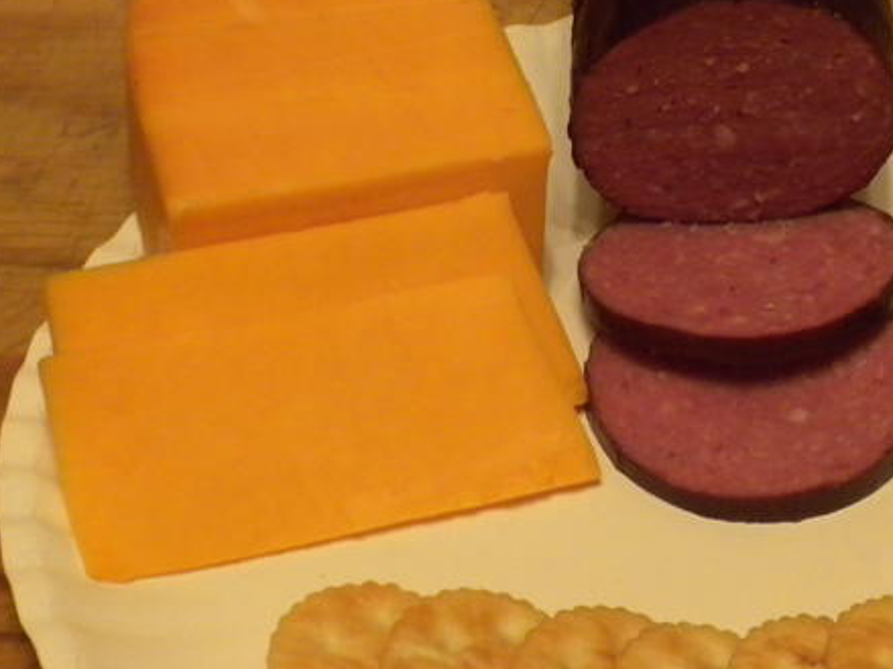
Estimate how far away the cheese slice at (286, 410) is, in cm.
46.3
